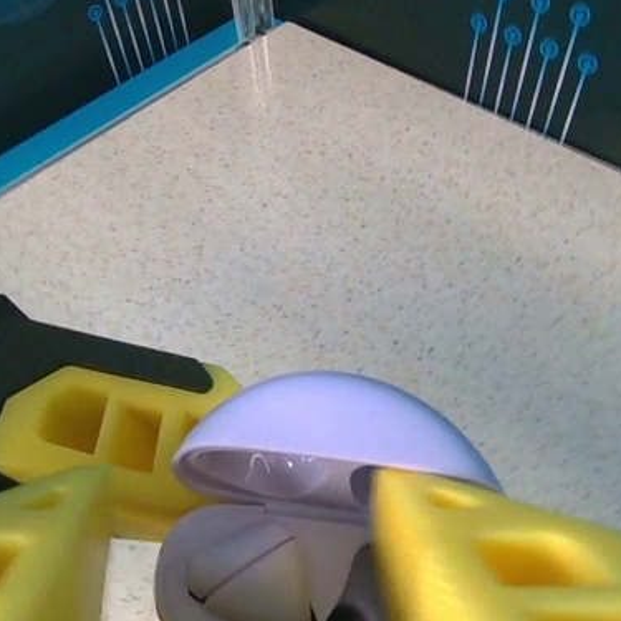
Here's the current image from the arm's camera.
If I want the fingers aimed exactly at the lavender charging case located at 322,444, how do I shift them without going forward? I need it in cm. Leave out the unit. Positive means right and down. -> [+1.0, -1.2]
Report the depth value at the lavender charging case located at 322,444. I need it in cm. Leave out the unit. -> 8.6
